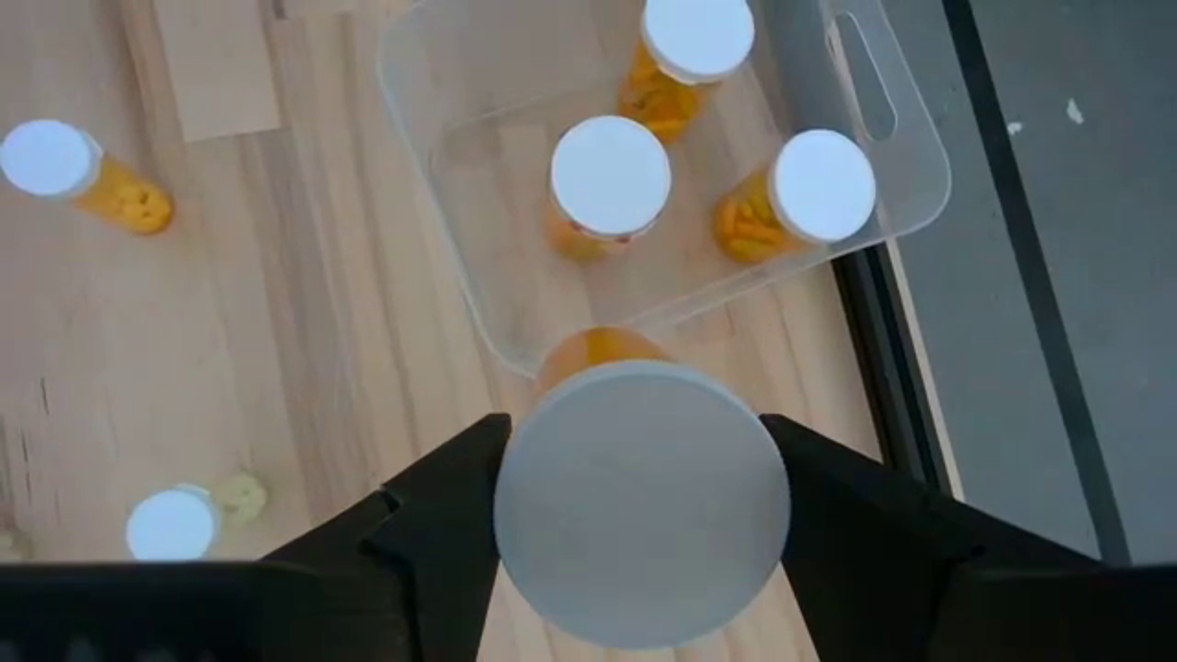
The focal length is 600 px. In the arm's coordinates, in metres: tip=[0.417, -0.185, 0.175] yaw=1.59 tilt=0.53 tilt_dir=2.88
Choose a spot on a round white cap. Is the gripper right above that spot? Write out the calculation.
Round white cap: at (644, 488)
Spot straight below the gripper: (646, 435)
Error right in the picture ~ -0.006 m
Error up in the picture ~ -0.007 m
Picture right, in the arm's axes = (cos(yaw), sin(yaw)) = (cos(1.59), sin(1.59)) = (-0.019, 1.000)
Picture up, in the arm's axes = (-sin(yaw), cos(yaw)) = (-1.000, -0.019)
Move = error right * picture right + error up * picture up = -0.006 * (-0.019, 1.000) + (-0.007) * (-1.000, -0.019) = (0.007, -0.006) m
Target = tip + move = (0.417, -0.185) + (0.007, -0.006) = (0.424, -0.191) m
Distance to move = sqrt(0.007**2 + (-0.006)**2) = 0.009 m
Lined up (within 0.02 m)? 0.009 < 0.02, so yes
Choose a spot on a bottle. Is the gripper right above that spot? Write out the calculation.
Bottle: at (59, 168)
Spot straight below the gripper: (646, 435)
Error right in the picture ~ -0.173 m
Error up in the picture ~ 0.087 m
Picture right, in the arm's axes = (cos(yaw), sin(yaw)) = (cos(1.59), sin(1.59)) = (-0.019, 1.000)
Picture up, in the arm's axes = (-sin(yaw), cos(yaw)) = (-1.000, -0.019)
Move = error right * picture right + error up * picture up = -0.173 * (-0.019, 1.000) + 0.087 * (-1.000, -0.019) = (-0.084, -0.175) m
Target = tip + move = (0.417, -0.185) + (-0.084, -0.175) = (0.333, -0.360) m
Distance to move = sqrt((-0.084)**2 + (-0.175)**2) = 0.194 m
Lined up (within 0.02 m)? 0.194 >= 0.02, so no
